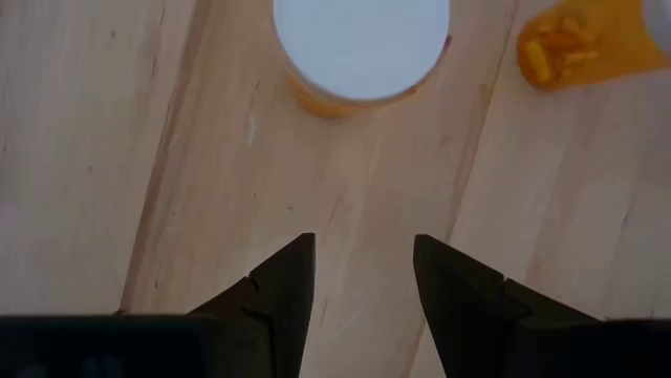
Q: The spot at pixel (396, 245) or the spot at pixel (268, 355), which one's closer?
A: the spot at pixel (268, 355)
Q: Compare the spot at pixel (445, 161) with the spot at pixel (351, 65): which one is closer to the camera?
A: the spot at pixel (351, 65)
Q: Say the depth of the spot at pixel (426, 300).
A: around 9.3 cm
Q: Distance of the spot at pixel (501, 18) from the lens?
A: around 19.2 cm
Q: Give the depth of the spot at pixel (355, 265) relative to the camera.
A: around 18.7 cm
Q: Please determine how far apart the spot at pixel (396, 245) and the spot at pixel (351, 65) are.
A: around 12.3 cm
